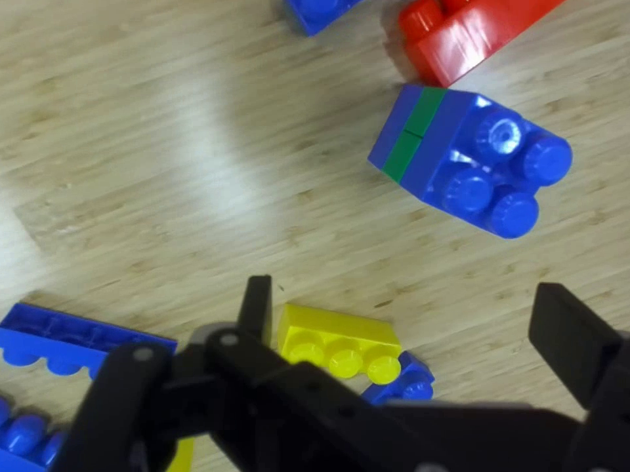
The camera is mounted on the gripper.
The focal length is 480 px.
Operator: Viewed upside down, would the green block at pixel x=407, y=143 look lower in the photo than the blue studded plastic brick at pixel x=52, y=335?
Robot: Yes
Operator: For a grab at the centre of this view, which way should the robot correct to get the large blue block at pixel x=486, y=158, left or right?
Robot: Right
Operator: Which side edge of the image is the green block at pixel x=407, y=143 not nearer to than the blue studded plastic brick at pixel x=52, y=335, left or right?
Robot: Left
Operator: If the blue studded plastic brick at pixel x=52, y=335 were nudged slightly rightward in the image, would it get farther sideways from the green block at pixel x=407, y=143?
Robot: No
